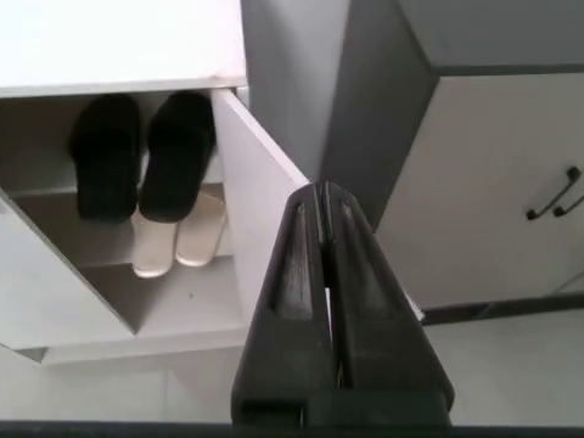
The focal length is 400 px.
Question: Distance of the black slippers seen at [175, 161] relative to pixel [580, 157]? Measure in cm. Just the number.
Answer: 57.2

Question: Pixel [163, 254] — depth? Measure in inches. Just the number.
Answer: 30.7

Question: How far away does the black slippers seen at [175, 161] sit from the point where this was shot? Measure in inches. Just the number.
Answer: 23.6

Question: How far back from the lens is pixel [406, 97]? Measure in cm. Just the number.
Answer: 44.9

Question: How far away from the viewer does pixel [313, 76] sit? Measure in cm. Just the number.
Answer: 74.7

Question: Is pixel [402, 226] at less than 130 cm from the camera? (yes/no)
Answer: Yes.

